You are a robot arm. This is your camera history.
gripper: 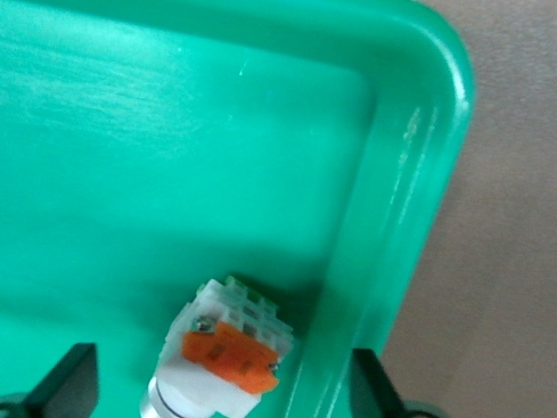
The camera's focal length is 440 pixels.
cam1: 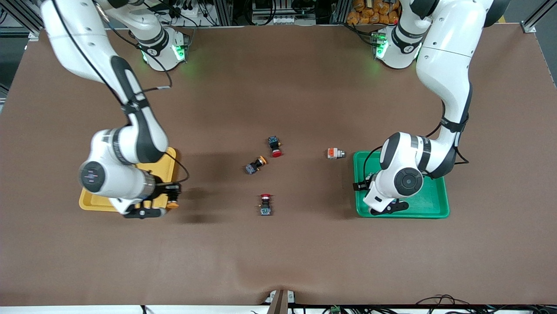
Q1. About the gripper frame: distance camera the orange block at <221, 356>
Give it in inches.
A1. 5.8 inches

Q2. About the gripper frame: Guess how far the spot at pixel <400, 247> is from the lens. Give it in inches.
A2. 5.3 inches

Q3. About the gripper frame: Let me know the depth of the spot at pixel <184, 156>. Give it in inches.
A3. 6.0 inches

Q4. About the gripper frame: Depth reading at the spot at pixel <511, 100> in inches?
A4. 5.6 inches

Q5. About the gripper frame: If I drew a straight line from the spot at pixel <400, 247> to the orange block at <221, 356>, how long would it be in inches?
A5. 2.7 inches

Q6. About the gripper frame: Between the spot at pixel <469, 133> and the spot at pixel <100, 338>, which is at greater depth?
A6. the spot at pixel <100, 338>

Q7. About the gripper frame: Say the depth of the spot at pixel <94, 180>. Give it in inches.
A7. 6.2 inches

